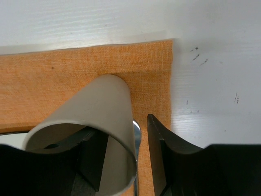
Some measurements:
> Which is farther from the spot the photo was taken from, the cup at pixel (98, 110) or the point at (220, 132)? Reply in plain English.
In this photo, of the cup at pixel (98, 110) and the point at (220, 132), the more distant one is the point at (220, 132).
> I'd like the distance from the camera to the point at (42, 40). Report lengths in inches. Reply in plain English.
The point at (42, 40) is at a depth of 8.6 in.
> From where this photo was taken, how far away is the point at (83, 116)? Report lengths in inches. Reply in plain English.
The range from the camera to the point at (83, 116) is 4.3 in.
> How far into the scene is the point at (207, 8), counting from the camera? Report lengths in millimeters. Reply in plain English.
The point at (207, 8) lies at roughly 197 mm from the camera.
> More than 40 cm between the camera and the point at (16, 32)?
no
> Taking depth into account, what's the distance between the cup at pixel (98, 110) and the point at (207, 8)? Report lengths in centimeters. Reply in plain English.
The Euclidean distance from the cup at pixel (98, 110) to the point at (207, 8) measures 18.4 cm.
